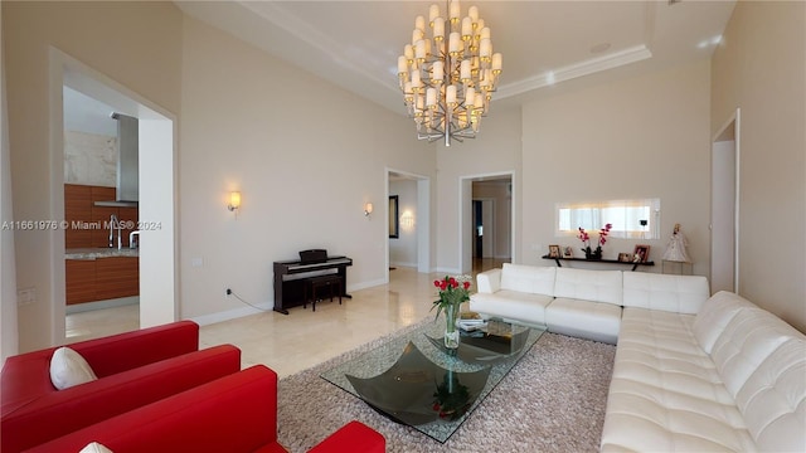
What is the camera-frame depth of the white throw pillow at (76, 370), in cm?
143.0
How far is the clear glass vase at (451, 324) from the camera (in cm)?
266.4
